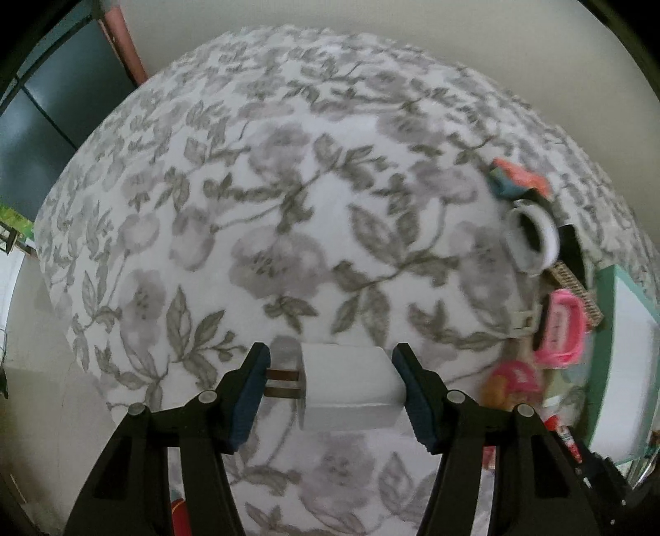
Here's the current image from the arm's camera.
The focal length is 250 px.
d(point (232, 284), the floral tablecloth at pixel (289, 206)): 0.076 m.
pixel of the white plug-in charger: (351, 387)
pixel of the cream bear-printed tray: Not visible.
